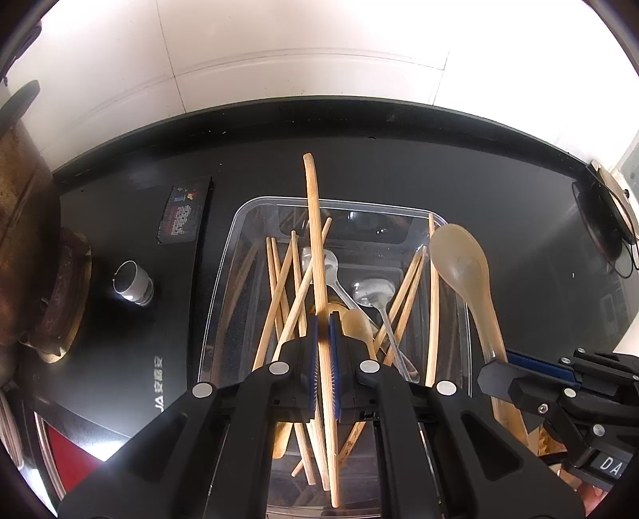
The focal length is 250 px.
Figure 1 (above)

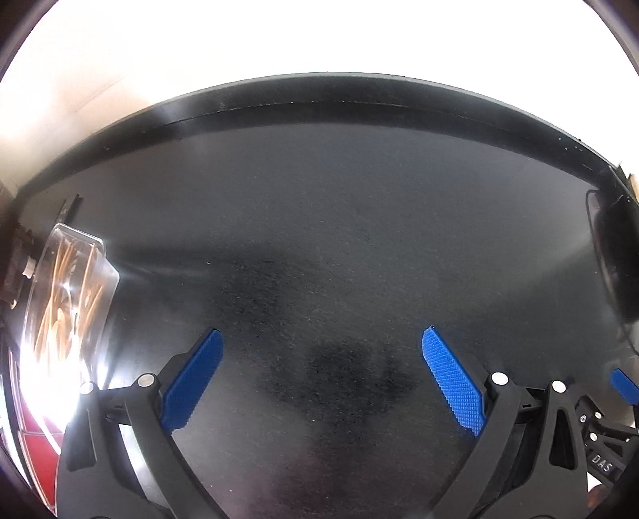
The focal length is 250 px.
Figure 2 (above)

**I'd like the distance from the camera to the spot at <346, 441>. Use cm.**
Around 14.7cm.

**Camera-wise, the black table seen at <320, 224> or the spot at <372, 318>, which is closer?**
The spot at <372, 318>, by the look of it.

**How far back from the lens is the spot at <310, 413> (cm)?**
The camera is 15.8cm from the spot at <310, 413>.

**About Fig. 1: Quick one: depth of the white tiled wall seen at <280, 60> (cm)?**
That's 27.8cm.

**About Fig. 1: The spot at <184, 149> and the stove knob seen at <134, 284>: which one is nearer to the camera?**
The stove knob seen at <134, 284>, by the look of it.

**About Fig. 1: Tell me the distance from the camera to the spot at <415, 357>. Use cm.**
Around 20.3cm.

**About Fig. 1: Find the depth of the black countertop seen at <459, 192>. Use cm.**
The camera is 30.9cm from the black countertop seen at <459, 192>.

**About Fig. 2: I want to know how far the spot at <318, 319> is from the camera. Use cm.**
About 18.6cm.

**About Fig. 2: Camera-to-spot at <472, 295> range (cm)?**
It's about 18.1cm away.

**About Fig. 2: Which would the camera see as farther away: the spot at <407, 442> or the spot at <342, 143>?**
The spot at <342, 143> lies farther out.

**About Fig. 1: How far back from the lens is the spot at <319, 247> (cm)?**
Around 13.5cm.

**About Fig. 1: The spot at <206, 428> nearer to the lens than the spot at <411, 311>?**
Yep.

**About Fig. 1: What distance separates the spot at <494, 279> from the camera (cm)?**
About 24.2cm from the camera.

